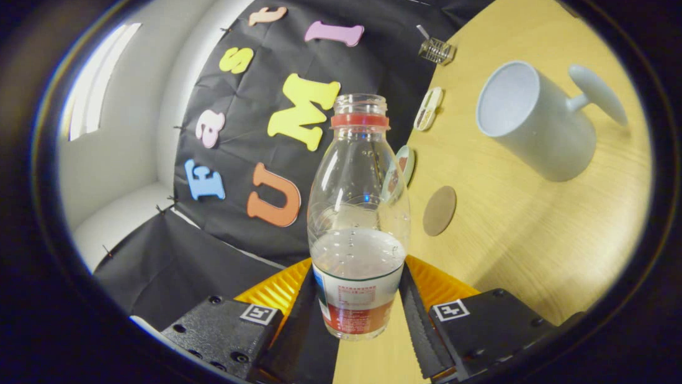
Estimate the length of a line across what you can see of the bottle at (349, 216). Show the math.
True size ≈ 5.5 cm
Edges: (308, 216), (409, 216)
Apparent size = 409 - 308 = 101 px
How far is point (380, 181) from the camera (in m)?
0.100
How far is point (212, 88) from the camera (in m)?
0.811
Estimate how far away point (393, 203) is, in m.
0.102
